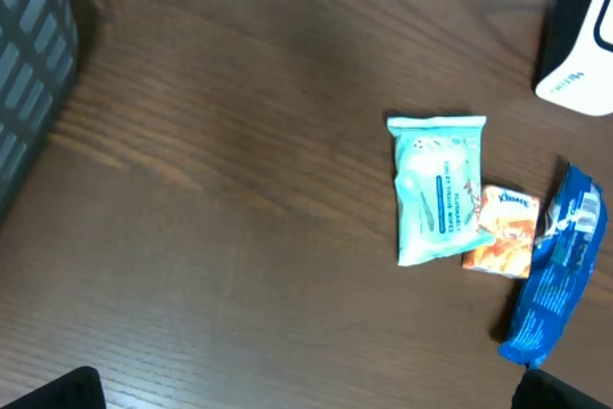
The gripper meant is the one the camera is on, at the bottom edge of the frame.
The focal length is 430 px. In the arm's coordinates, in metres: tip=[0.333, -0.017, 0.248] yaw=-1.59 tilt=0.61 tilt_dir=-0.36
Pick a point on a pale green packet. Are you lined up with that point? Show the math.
Pale green packet: pixel (437, 152)
Going straight down, the gripper lands at: (230, 317)
Gap right in the image ≈ 0.167 m
Gap up in the image ≈ 0.142 m
Image right, in the arm's axes = (cos(yaw), sin(yaw)) = (cos(-1.59), sin(-1.59)) = (-0.019, -1.000)
Image up, in the arm's axes = (-sin(yaw), cos(yaw)) = (1.000, -0.019)
Move = gap right × image right + gap up × image up = 0.167 × (-0.019, -1.000) + 0.142 × (1.000, -0.019) = (0.139, -0.170) m
Target = tip + move = (0.333, -0.017) + (0.139, -0.170) = (0.472, -0.187) m
Distance to move = √(0.139² + (-0.170)²) = 0.220 m
Lined up (within 0.02 m)? 0.220 ≥ 0.02, so no
